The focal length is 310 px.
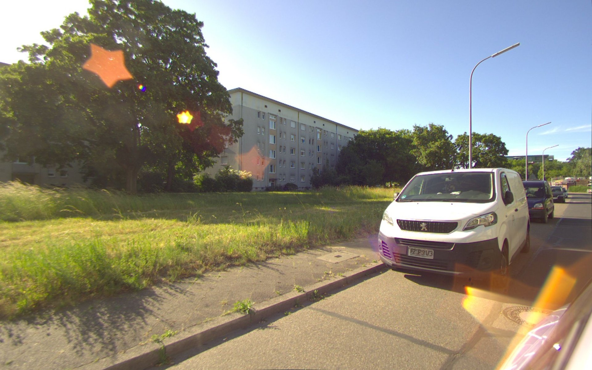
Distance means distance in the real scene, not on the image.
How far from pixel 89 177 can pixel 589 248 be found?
4687cm

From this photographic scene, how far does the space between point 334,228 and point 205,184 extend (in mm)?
35762

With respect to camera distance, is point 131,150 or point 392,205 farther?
point 131,150

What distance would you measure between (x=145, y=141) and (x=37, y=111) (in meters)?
5.83

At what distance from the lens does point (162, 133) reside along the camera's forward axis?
20.9 m

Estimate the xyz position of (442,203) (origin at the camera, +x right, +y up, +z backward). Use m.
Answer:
(2.45, -0.35, -4.99)

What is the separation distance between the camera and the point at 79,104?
19.0 m

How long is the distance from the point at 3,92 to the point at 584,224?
28.6m

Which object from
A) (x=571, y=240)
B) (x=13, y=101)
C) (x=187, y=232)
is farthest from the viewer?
(x=13, y=101)

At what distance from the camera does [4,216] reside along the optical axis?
30.0ft

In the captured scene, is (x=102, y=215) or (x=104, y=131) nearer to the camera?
(x=102, y=215)

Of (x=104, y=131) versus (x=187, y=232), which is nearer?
(x=187, y=232)

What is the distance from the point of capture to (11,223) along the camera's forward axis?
27.9 feet

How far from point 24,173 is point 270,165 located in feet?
116

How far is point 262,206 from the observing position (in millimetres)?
15077

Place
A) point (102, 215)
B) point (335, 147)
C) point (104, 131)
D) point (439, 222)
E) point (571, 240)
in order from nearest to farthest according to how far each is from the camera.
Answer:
point (439, 222) < point (571, 240) < point (102, 215) < point (104, 131) < point (335, 147)

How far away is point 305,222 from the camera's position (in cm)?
857

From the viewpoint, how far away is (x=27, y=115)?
17.3m

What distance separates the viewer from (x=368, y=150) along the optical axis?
66.9m

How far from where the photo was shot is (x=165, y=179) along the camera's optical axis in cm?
3924

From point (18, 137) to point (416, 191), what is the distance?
24100mm

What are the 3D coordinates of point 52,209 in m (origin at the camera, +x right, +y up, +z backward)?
(-8.05, -0.90, -10.27)

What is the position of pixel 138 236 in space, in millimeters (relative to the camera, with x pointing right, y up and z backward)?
(-3338, -1147, -6642)
